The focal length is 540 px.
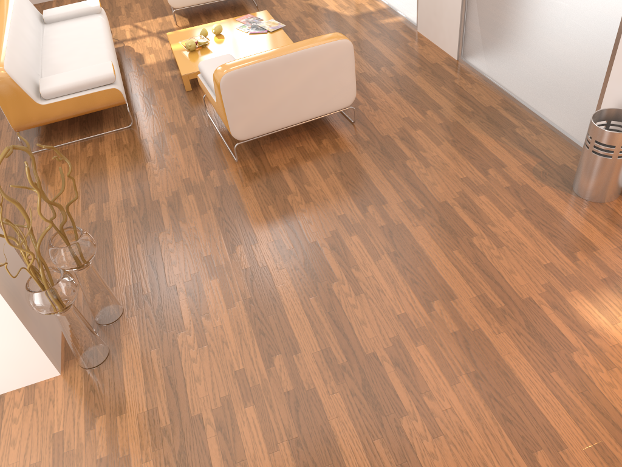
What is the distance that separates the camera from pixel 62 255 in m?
2.35

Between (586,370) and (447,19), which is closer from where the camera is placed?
(586,370)

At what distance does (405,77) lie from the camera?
169 inches

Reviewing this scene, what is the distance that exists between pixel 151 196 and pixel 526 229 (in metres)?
2.28

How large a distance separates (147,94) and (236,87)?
5.24ft

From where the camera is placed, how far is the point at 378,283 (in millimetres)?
2721

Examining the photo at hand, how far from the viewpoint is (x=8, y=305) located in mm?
2180

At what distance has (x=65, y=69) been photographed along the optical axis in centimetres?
422

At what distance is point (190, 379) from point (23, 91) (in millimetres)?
2560

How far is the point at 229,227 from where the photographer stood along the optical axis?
3165 millimetres

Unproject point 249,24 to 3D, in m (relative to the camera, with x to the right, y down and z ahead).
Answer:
(-0.58, -1.96, 5.06)

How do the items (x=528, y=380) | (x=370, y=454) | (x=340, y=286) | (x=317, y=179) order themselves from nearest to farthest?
(x=370, y=454) → (x=528, y=380) → (x=340, y=286) → (x=317, y=179)

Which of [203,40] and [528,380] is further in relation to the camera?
[203,40]

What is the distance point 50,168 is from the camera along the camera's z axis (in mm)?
3856

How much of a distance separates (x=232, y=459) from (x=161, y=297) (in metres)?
1.00

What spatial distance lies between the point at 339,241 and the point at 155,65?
3.00 meters

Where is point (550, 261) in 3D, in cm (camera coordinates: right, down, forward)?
(120, 14, 271)

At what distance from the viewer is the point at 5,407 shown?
242 centimetres

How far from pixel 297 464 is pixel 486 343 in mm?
973

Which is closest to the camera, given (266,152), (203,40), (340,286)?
(340,286)

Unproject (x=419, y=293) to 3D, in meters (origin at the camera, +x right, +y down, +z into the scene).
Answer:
(0.53, 0.29, 2.65)

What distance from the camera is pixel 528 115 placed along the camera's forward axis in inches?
146

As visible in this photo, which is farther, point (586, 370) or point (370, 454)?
point (586, 370)
